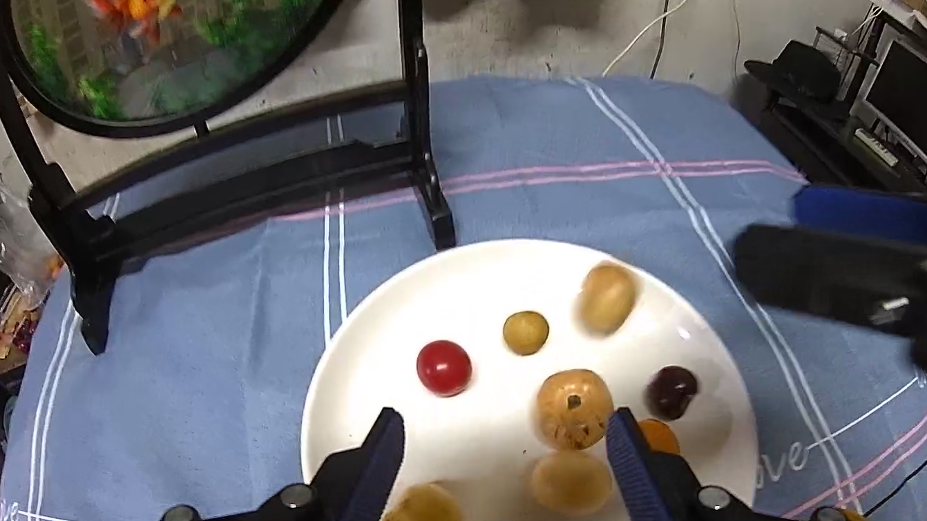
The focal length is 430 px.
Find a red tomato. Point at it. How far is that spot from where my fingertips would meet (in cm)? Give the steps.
Where the fingertips would meet: at (502, 415), depth: about 13.1 cm
Red tomato: at (442, 368), depth: about 23.1 cm
Ahead = object depth - fingertip depth = 23.1 - 13.1 = 10.0 cm
Right of the fingertips: about -3.3 cm
Down from the fingertips: about 0.0 cm
Distance = sqrt(ahead^2 + right^2 + down^2) = sqrt(10.0^2 + (-3.3)^2 + 0.0^2) = 10.5 cm
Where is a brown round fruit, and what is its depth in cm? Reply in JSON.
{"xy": [575, 409], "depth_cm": 21.7}
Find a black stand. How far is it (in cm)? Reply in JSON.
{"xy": [434, 198], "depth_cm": 32.1}
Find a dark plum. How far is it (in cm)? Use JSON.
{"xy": [671, 391], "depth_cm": 23.3}
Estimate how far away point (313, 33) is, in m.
0.224
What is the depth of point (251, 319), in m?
0.271
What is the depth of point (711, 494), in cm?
7.3
